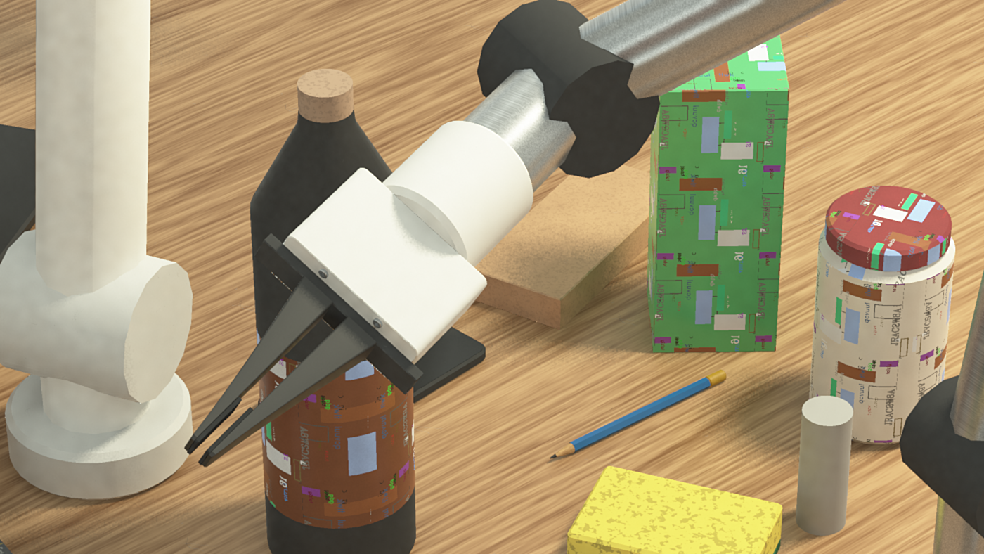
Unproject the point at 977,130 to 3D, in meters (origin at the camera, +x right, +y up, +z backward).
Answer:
(0.340, 0.103, -2.382)

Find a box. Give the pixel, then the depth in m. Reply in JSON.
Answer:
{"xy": [719, 207], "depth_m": 2.100}

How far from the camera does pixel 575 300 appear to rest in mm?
2190

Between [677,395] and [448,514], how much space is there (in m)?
0.18

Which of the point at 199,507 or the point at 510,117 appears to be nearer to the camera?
the point at 510,117

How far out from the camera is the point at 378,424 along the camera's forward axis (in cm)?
192.0

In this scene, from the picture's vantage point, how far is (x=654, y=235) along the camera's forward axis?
212.6 cm

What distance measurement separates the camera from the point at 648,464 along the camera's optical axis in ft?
6.78

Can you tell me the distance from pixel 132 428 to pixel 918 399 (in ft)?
1.56

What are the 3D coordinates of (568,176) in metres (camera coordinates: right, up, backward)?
(0.052, 0.067, -2.289)

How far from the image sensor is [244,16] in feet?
8.26

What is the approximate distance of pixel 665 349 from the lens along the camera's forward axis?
2160 mm

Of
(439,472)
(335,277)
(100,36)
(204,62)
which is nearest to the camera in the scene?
(335,277)

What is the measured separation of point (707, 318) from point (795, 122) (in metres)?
0.29

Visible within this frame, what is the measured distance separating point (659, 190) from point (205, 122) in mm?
432

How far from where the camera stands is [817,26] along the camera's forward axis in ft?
8.21

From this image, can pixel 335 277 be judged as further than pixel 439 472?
No

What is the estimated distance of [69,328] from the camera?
6.509ft
